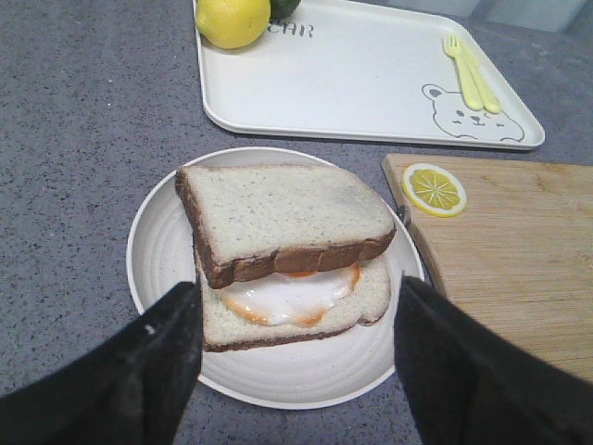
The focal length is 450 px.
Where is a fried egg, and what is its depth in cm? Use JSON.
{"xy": [279, 298], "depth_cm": 28.3}
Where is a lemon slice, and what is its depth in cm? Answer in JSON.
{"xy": [433, 189], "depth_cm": 39.3}
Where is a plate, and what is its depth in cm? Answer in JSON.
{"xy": [318, 373], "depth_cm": 27.9}
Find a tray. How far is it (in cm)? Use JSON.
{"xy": [350, 69], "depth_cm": 52.0}
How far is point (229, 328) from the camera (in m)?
0.270
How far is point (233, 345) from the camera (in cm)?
26.8
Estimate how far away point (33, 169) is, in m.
0.329
